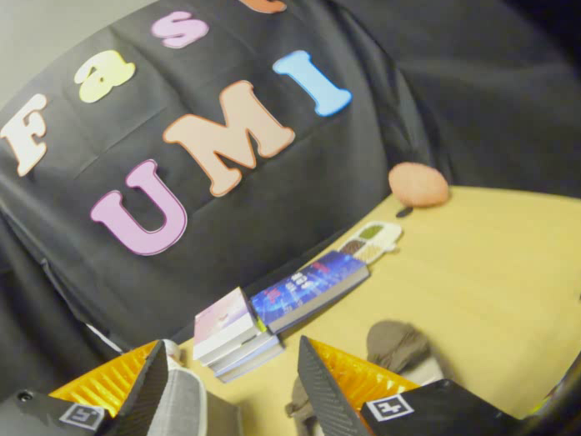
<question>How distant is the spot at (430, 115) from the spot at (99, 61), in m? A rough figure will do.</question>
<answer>Around 1.35 metres</answer>
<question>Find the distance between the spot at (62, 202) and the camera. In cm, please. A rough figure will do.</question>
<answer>Around 69 centimetres</answer>
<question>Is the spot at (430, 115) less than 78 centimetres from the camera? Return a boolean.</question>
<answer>False</answer>
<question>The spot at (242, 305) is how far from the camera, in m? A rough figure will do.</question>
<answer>Around 0.59 metres</answer>
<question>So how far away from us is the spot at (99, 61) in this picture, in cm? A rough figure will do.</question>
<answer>Around 65 centimetres</answer>
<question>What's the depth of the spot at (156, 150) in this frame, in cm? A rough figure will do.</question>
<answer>Around 78 centimetres</answer>
